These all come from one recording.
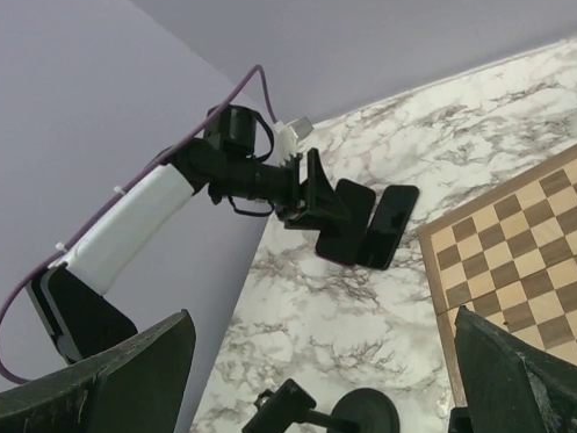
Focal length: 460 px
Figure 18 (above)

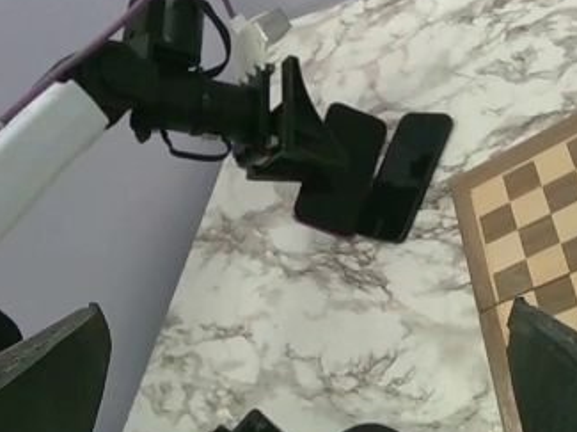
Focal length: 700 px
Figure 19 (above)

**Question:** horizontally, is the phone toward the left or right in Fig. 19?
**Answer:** Right.

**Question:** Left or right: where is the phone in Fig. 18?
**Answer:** Right.

